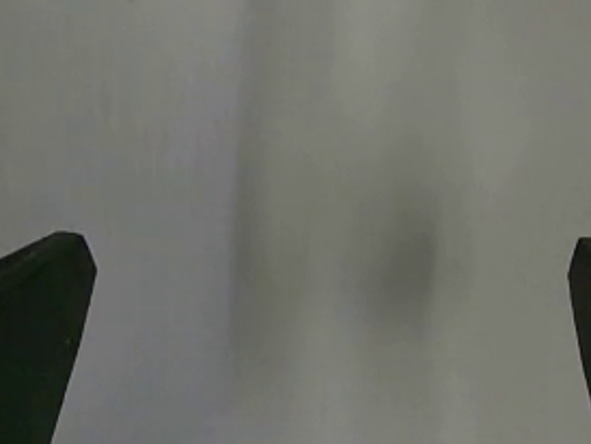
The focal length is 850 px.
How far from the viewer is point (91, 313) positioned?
0.244 meters

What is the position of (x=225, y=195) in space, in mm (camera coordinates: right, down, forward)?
(-18, -8, 230)

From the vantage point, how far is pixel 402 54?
215 mm

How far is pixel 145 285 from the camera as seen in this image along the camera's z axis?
0.792 ft

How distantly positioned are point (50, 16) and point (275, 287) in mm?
95

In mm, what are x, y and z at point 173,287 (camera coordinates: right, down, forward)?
(-34, 18, 242)

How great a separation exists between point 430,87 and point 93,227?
97 mm

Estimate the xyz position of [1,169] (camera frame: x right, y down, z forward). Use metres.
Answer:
(-0.076, -0.014, 0.224)

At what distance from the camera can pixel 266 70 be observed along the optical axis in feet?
0.705

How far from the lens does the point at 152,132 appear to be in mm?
221

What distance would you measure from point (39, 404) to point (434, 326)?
14.3 cm

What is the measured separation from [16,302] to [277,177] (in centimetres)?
11.3

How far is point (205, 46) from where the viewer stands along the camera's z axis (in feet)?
0.694

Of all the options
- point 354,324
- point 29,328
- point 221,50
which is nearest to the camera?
point 29,328

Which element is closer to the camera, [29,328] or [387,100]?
[29,328]

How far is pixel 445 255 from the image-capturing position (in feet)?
0.793

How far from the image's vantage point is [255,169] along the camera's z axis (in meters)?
0.227

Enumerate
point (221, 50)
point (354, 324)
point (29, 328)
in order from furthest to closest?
point (354, 324)
point (221, 50)
point (29, 328)

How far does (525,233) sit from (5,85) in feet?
0.476

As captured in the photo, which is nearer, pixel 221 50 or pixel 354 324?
pixel 221 50

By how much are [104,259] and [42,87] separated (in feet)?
0.166

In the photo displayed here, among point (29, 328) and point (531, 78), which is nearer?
point (29, 328)

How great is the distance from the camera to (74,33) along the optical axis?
8.22 inches
